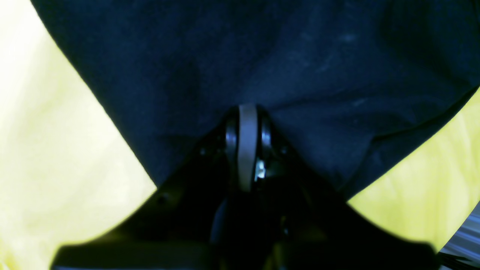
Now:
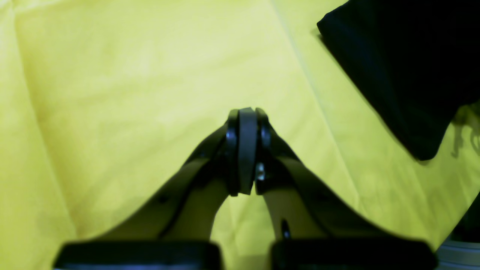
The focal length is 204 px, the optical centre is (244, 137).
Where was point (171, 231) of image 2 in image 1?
on the gripper
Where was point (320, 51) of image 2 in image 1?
out of view
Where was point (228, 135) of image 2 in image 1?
on the gripper
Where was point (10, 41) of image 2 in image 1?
out of view
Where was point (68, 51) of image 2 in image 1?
out of view
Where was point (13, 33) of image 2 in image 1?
out of view
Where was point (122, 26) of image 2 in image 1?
out of view
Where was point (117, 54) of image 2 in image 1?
out of view
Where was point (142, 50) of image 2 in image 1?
out of view
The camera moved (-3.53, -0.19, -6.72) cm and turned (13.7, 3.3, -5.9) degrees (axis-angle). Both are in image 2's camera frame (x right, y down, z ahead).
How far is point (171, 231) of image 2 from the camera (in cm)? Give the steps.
In image 1: it moves with the camera, so can't triangulate
Depth ≈ 5.4 cm
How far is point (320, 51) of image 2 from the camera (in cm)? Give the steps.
In image 1: out of view, so can't triangulate
Depth ≈ 23.3 cm
